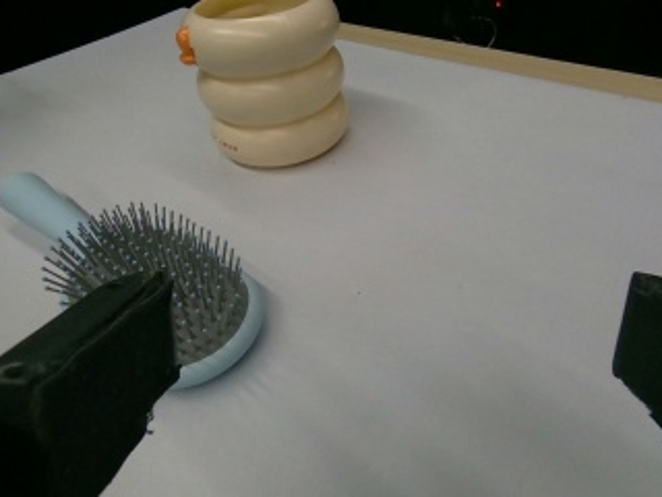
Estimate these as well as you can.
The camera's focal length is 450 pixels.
(1) Which of the brush near column 201, row 286 and the spot at column 232, row 32 is at the greater distance from the camera?
Solution: the spot at column 232, row 32
(2) Which of the cup near column 267, row 77 and the spot at column 534, row 419 is at the greater distance from the camera?
Solution: the cup near column 267, row 77
(3) Which of the spot at column 108, row 460 and the spot at column 7, row 119 is at the greater distance from the camera?
Solution: the spot at column 7, row 119
(4) Which of the spot at column 73, row 125 and the spot at column 7, row 203 is at the greater distance from the camera?
Solution: the spot at column 73, row 125
(5) Does the gap between the lens and the spot at column 5, row 206 exceed 20 cm? Reply YES or NO.
Solution: YES
(6) How far is it from the cup near column 267, row 77 over to the brush near column 201, row 286, in centimetres?
Solution: roughly 14.1 cm
(7) How far are the spot at column 232, row 32 and the spot at column 5, row 206 from each other, in centimetres?
Solution: roughly 18.5 cm
